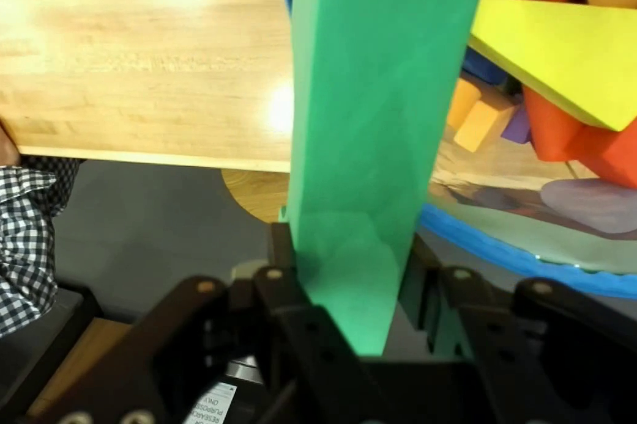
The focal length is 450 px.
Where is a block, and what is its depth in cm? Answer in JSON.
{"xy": [487, 119], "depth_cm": 32.8}
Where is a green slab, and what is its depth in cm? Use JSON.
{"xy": [379, 33], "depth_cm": 10.4}
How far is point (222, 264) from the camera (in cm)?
237.4
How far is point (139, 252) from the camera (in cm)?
252.5
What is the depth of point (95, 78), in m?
0.618
